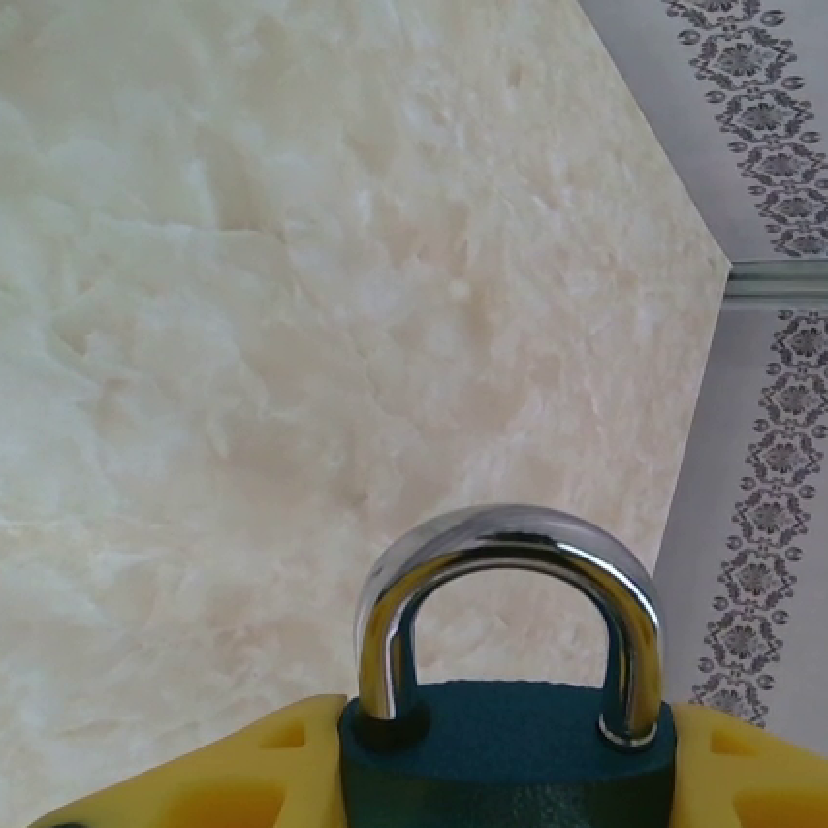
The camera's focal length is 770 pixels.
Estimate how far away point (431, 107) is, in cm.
38.5
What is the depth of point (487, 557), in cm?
7.6
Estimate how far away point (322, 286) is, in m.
0.344
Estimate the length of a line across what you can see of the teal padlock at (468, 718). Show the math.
Physical size ≈ 3.7 cm
Edges: (342, 718), (671, 718)
Apparent size = 671 − 342 = 329 px
